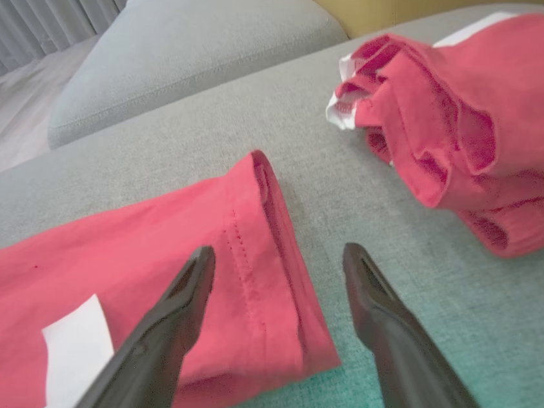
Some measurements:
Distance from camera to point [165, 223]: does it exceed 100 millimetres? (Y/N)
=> Y.
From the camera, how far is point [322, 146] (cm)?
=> 20.3 centimetres.
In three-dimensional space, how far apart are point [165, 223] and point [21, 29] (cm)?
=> 410.1 centimetres.
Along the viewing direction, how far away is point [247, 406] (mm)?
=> 111 millimetres.
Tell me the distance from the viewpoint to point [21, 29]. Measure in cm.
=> 308.3 centimetres.
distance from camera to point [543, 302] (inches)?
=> 4.4 inches.
